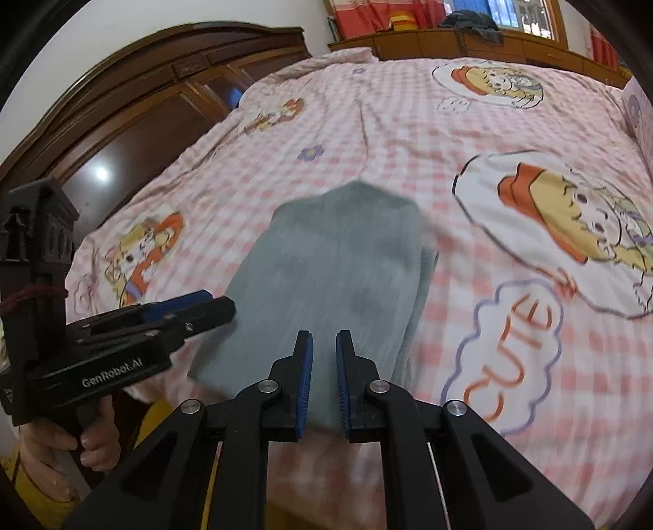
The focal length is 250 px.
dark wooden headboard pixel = <163, 94>
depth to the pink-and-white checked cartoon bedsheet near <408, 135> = 376 millimeters
